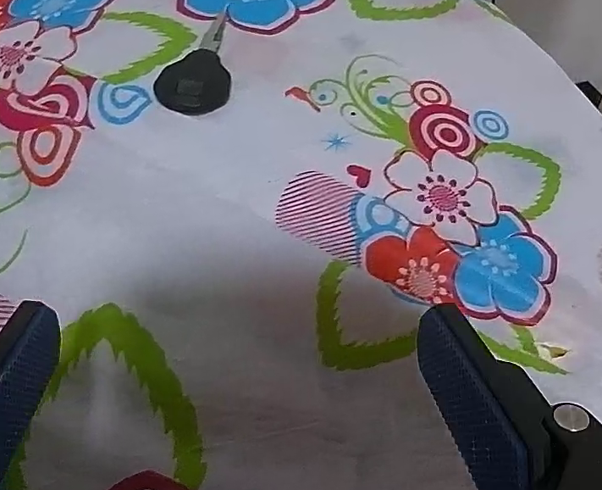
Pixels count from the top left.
Operator: Tell me: the spot at pixel <84, 427> or the spot at pixel <449, 10>, which is nearer the camera?
Robot: the spot at pixel <84, 427>
Operator: Which is at less depth: the spot at pixel <518, 422> or the spot at pixel <41, 199>?
Robot: The spot at pixel <518, 422> is the nearer one.
Operator: Can you tell me whether the spot at pixel <111, 442> or the spot at pixel <398, 90> is closer to the camera?
Robot: That's the spot at pixel <111, 442>.
Operator: Estimate the true distance between the spot at pixel <41, 199> and the spot at pixel <398, 90>.
Robot: About 0.146m apart.
Operator: What's the distance from my viewpoint to the spot at pixel <433, 71>?
Robot: 0.212m, roughly.
